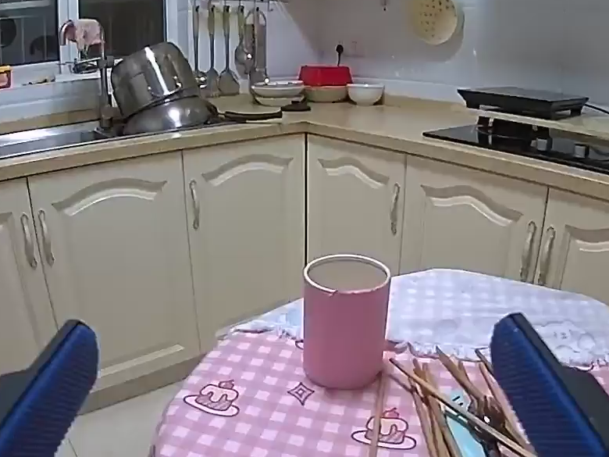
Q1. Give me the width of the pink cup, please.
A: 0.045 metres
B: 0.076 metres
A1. B: 0.076 metres

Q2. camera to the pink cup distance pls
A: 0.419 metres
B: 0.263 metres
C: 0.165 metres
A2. A: 0.419 metres

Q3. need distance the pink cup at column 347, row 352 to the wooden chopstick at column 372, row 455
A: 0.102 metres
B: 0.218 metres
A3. A: 0.102 metres

